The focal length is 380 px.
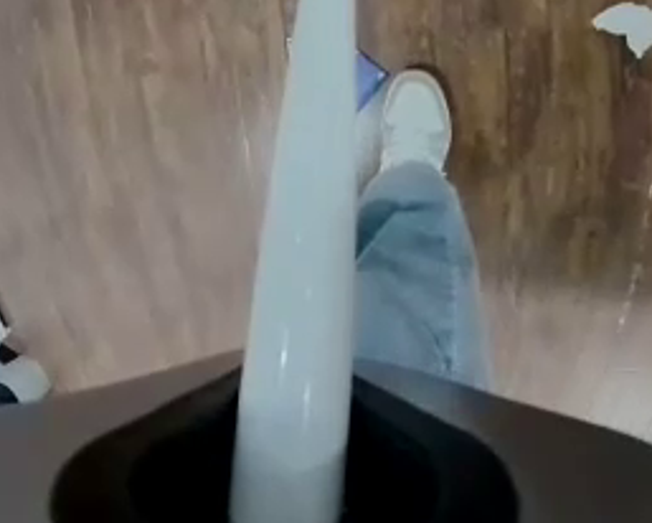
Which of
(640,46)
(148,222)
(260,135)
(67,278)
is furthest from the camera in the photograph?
(67,278)

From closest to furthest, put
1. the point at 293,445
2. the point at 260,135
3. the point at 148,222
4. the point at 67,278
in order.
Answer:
the point at 293,445 → the point at 260,135 → the point at 148,222 → the point at 67,278

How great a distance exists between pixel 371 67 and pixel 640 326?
667 mm

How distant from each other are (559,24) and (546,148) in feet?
0.593

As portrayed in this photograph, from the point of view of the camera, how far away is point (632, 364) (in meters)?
0.660

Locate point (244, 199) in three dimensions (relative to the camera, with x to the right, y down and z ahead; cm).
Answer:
(-15.7, -11.6, 72.0)

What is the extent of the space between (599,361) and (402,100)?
62.6 cm

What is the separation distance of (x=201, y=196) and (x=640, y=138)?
78.0 centimetres

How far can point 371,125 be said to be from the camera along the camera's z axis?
0.569 metres

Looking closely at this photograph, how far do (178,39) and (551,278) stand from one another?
0.786 m

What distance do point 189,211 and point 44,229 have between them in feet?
2.048

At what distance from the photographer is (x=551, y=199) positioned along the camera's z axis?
1.800ft

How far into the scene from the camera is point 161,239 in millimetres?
853

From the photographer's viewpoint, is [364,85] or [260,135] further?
[260,135]

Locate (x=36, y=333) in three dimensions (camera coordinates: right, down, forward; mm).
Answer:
(-1210, 368, 1424)

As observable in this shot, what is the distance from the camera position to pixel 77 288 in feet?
3.614

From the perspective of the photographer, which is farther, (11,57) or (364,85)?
(11,57)

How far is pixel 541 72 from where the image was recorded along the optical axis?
45.6cm

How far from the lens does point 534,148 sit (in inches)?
20.35

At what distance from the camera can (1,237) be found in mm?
1167

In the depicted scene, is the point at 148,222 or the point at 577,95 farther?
the point at 148,222

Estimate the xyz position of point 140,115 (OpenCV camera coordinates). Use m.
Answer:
(-0.386, -0.288, 0.696)

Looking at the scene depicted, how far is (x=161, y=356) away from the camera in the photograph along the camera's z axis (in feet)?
3.622
